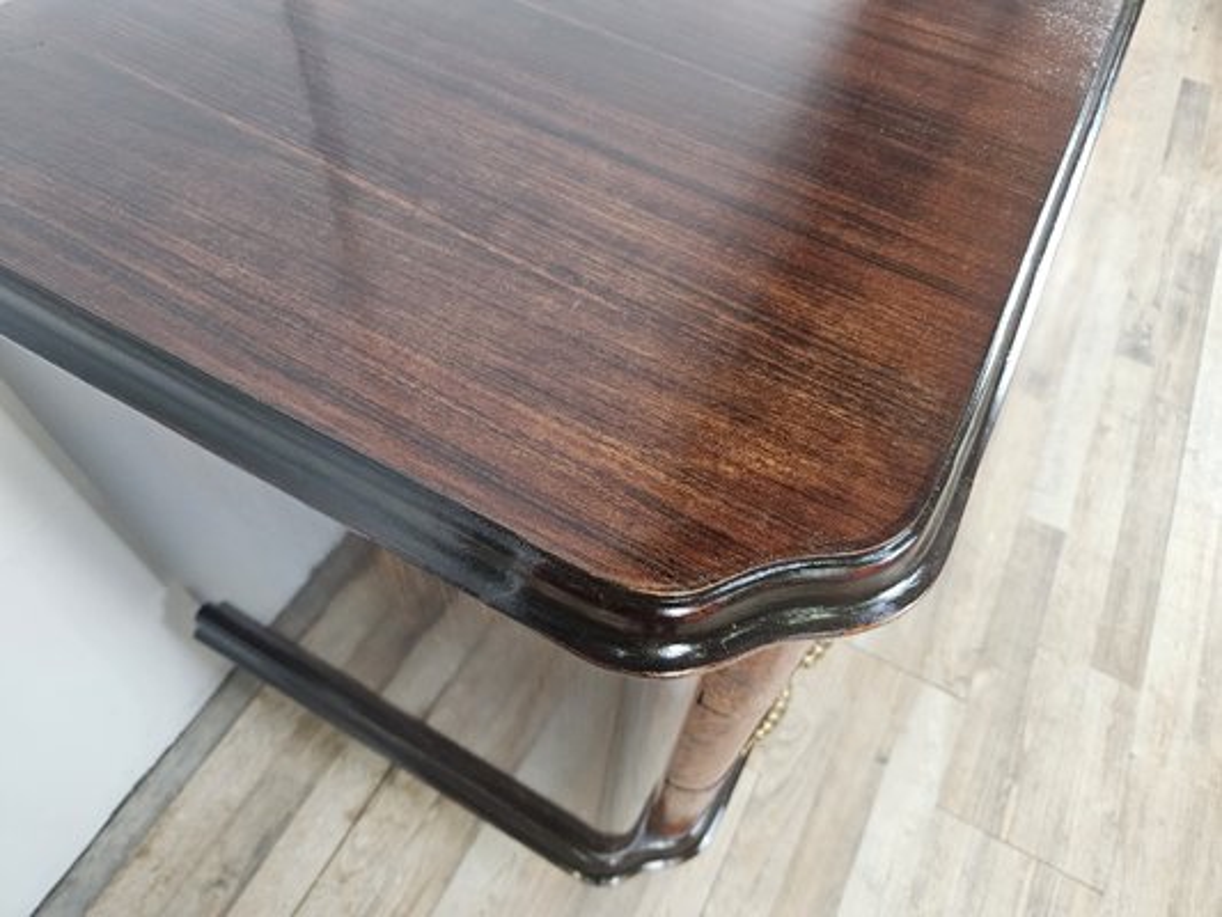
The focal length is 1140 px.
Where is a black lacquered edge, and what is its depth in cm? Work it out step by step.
Pixel: (448, 757)
Endpoints: (196, 624), (672, 863)
Span in pixels = √((672 - 196)² + (863 - 624)²) = 533 px
Physical span ≈ 42.0 cm
Distance = focal length · physical span / span in pixels = 1140 · 42.0 / 533 = 89.8 cm
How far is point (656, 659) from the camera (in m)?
0.536
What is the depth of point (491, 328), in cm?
58.1
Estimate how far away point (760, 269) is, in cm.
60.7
